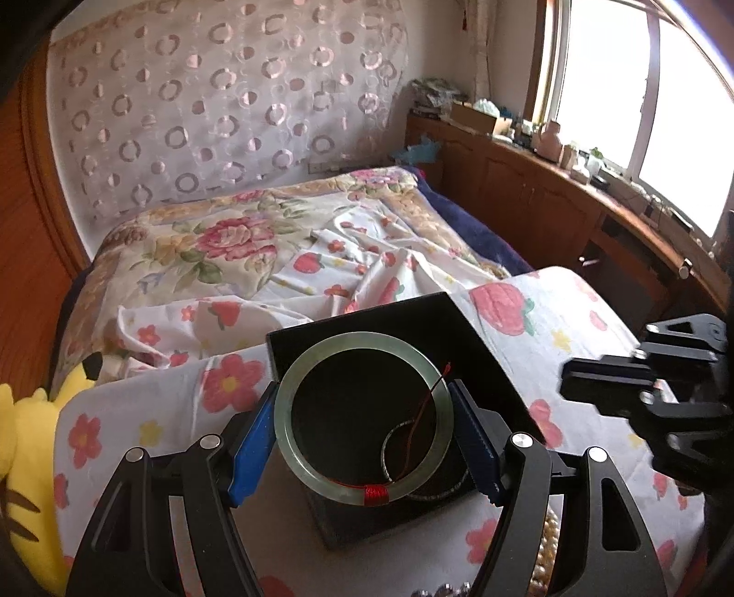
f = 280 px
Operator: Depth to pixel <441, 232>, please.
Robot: Estimated at 35.1 inches.
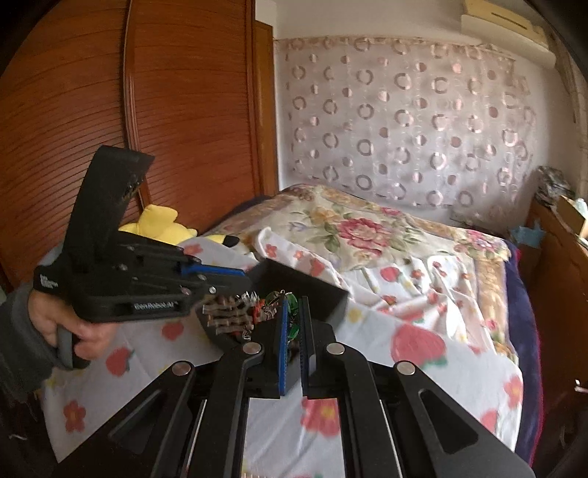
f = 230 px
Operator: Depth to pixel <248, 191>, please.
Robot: Estimated at 51.3 inches.
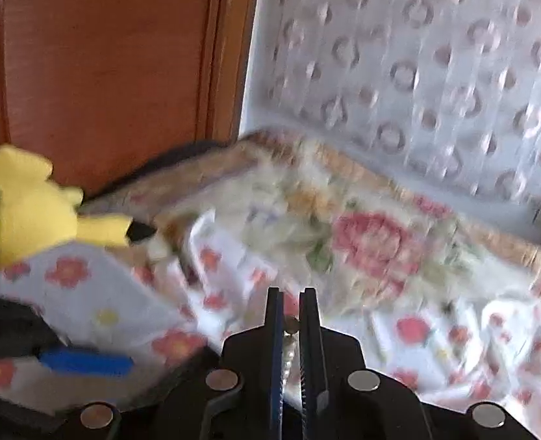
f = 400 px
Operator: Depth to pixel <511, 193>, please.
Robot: Estimated at 66.4 inches.
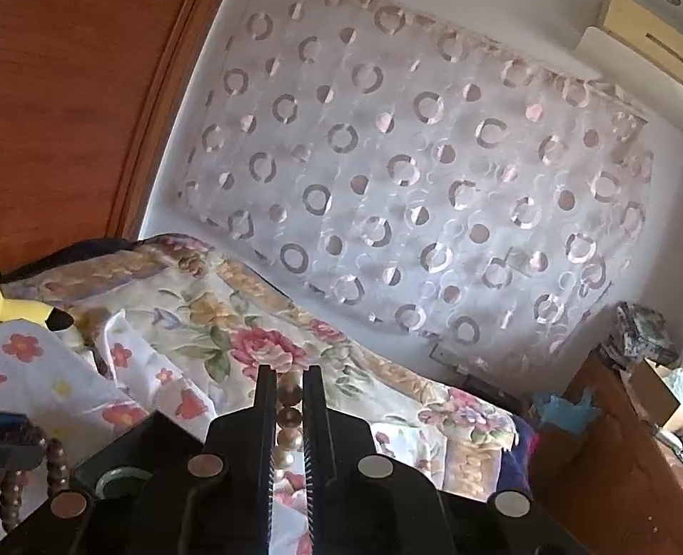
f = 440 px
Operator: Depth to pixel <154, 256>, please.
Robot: Estimated at 51.9 inches.
